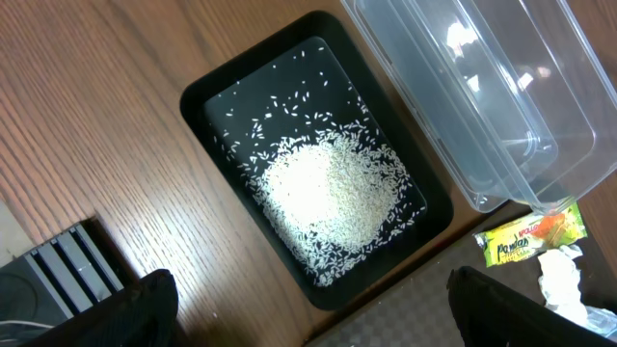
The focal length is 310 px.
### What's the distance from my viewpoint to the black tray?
The depth is 0.350 metres.

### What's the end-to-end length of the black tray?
Maybe 0.288 metres.

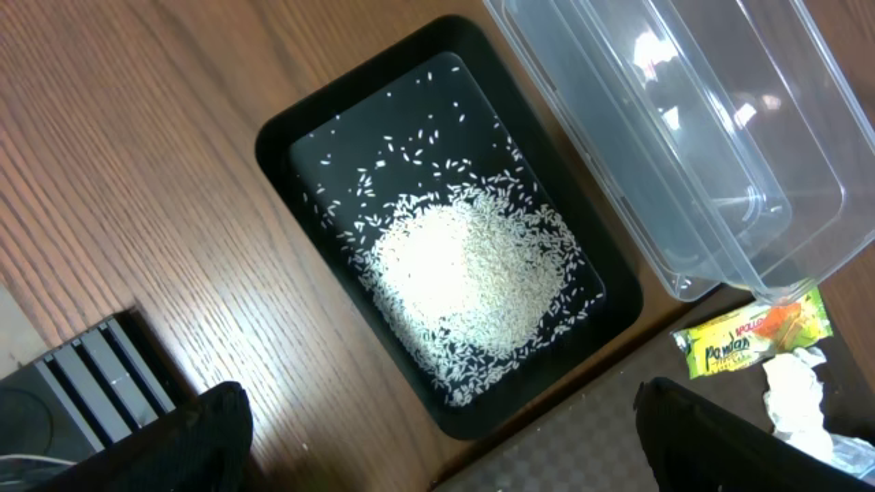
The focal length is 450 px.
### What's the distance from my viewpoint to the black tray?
The depth is 0.346 metres.

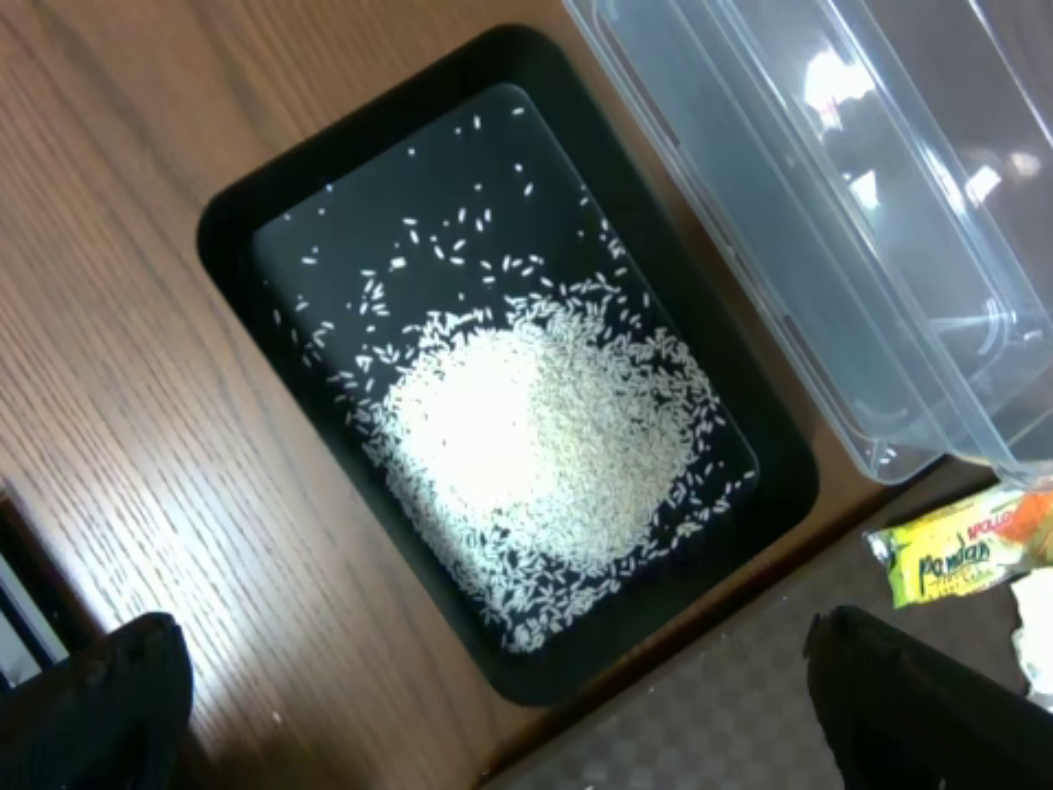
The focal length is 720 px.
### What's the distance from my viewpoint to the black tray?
The depth is 0.350 metres.

